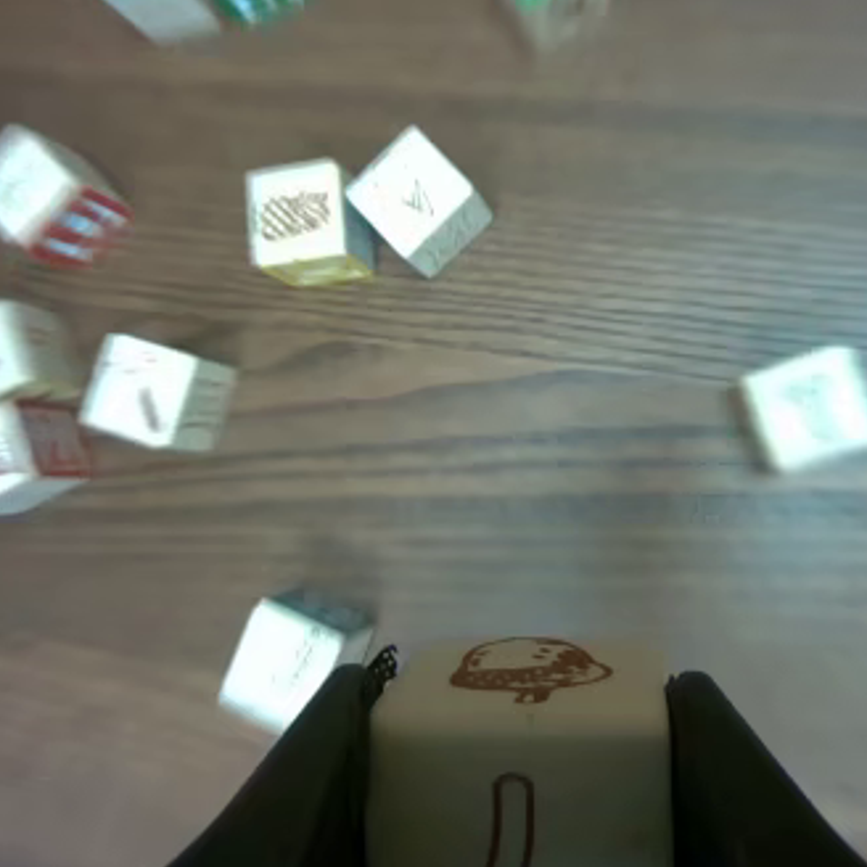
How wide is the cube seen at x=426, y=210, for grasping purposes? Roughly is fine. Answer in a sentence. To grasp the cube seen at x=426, y=210, the gripper must open about 39 mm.
